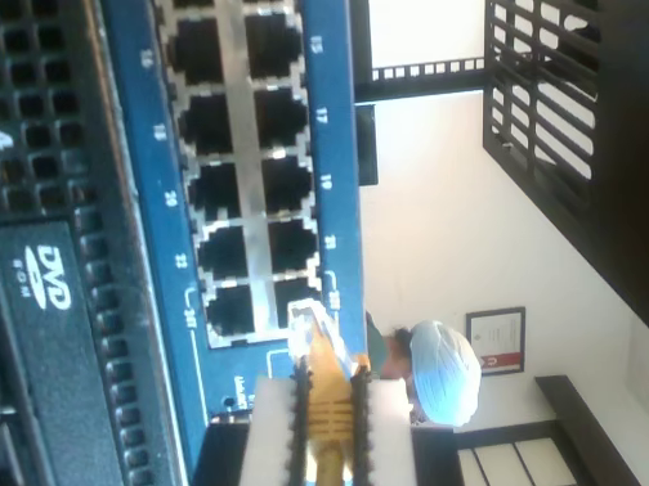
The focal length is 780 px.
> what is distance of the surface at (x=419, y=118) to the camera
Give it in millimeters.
2825 millimeters
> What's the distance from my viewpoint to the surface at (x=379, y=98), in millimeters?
864 millimeters
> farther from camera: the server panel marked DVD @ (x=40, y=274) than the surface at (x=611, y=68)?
no
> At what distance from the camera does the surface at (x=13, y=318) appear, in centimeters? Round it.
15 centimeters
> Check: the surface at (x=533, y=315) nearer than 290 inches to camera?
yes
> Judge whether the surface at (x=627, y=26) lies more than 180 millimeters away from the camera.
yes
